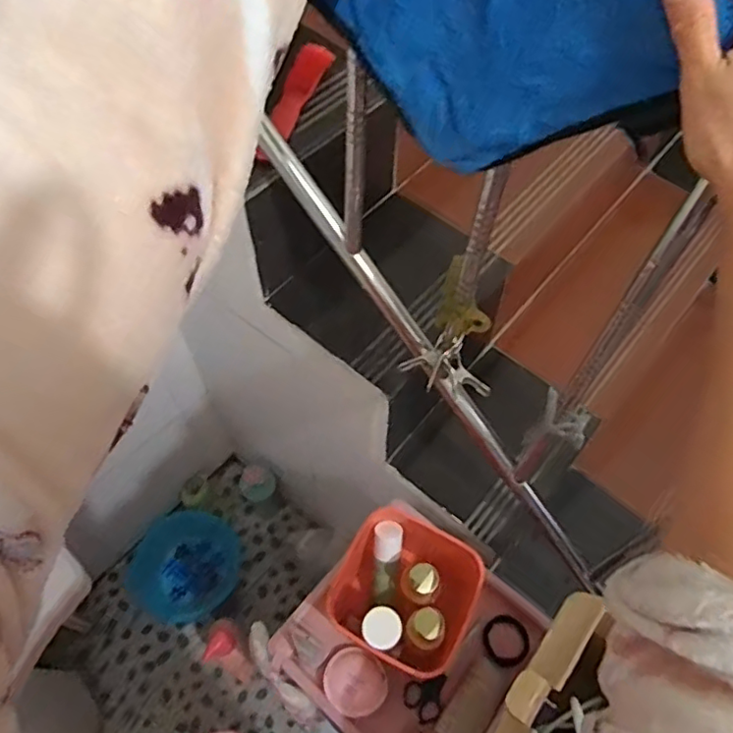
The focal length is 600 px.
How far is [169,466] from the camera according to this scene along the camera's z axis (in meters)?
1.423

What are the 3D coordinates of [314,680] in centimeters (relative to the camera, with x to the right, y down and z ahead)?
(-6.5, 39.7, 75.3)

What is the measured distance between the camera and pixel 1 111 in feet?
0.507

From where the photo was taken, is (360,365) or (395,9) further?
(360,365)

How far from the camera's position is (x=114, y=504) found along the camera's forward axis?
135.8 centimetres

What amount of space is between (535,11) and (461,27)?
0.051 meters

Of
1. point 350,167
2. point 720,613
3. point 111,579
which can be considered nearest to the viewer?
point 720,613

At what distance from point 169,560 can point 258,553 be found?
0.221m

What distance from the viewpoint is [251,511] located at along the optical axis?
65.34 inches

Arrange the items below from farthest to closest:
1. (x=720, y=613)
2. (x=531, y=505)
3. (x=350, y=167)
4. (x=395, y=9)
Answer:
(x=531, y=505), (x=350, y=167), (x=395, y=9), (x=720, y=613)

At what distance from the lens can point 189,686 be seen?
135.5 centimetres

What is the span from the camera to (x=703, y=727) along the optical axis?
0.708 feet

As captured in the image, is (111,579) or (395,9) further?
(111,579)

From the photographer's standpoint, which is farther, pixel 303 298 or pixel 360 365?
pixel 303 298

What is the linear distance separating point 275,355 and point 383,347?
61.0 cm

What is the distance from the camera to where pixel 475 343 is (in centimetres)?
103.4

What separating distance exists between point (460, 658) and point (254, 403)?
0.780 m

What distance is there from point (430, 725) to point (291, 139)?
74.9cm

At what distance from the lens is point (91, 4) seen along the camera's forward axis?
159 mm

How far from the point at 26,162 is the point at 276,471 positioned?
134.0 centimetres

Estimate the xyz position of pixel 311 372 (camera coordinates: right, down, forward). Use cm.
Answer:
(-12.4, 1.5, 135.2)

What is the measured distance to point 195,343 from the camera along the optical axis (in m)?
1.308

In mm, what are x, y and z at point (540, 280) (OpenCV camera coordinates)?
(317, -157, 1084)
